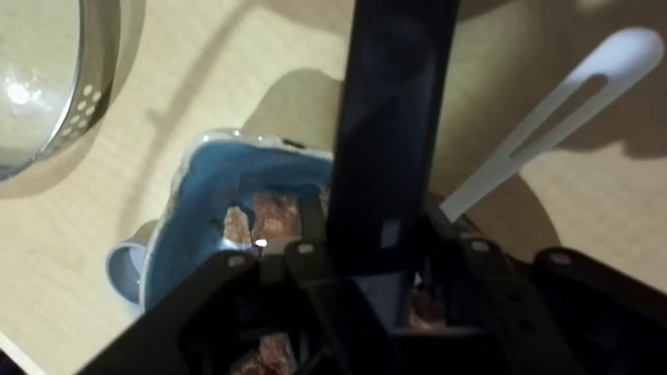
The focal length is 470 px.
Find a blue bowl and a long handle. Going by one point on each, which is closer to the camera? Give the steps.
Blue bowl: at (196, 208), depth ≈ 22.5 cm
Long handle: at (398, 80), depth ≈ 13.2 cm
Comparison: 13.2 < 22.5
Closer to the camera: long handle
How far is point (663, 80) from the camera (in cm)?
17.2
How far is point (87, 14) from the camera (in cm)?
21.1
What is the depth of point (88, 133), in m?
0.267
